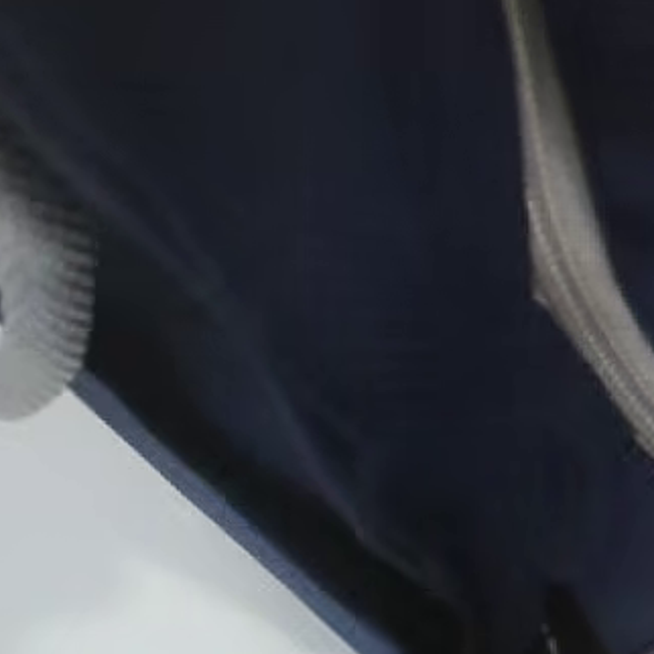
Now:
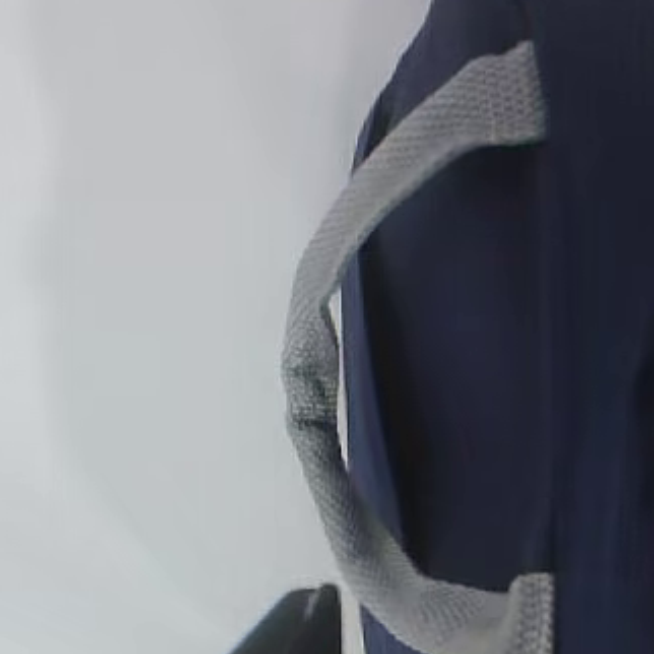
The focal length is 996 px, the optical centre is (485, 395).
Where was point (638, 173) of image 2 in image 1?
out of view
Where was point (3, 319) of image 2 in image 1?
out of view
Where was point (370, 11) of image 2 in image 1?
out of view
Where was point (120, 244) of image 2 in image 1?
out of view
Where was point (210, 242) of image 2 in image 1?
out of view
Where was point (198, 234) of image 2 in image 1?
out of view
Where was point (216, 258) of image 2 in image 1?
out of view
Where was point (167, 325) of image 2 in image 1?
out of view
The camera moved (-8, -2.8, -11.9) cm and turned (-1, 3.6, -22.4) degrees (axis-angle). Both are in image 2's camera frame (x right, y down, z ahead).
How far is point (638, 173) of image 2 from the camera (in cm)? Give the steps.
Same point in image 1: out of view, so can't triangulate
Estimated depth ≈ 13.3 cm
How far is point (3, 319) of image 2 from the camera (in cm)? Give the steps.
Same point in image 1: out of view, so can't triangulate
Estimated depth ≈ 26.1 cm
